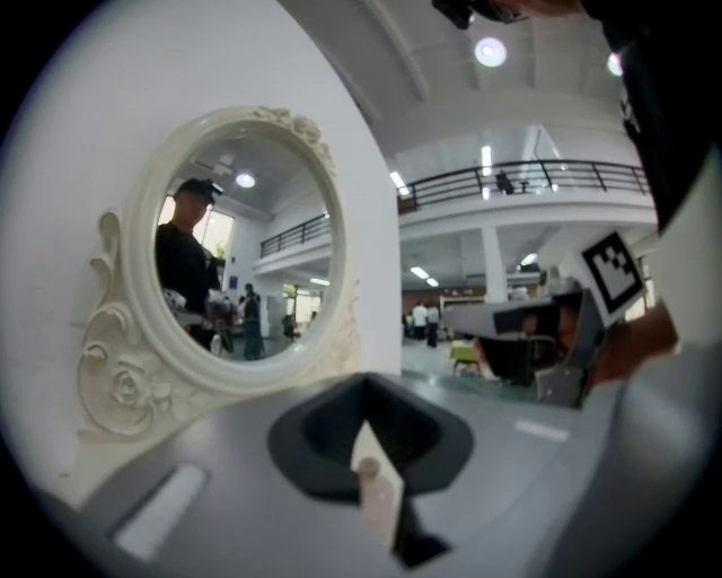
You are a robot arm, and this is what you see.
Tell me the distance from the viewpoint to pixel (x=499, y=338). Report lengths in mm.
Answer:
Approximately 117 mm.
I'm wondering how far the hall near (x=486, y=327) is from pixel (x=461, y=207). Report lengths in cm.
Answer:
Approximately 531.2 cm.
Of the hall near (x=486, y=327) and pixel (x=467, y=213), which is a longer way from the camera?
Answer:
Pixel (x=467, y=213).
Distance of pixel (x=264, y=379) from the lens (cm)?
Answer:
Approximately 33.4 cm.
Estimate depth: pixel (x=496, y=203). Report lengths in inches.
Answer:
Approximately 147.0 in.
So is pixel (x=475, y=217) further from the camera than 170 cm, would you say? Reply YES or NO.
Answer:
YES.
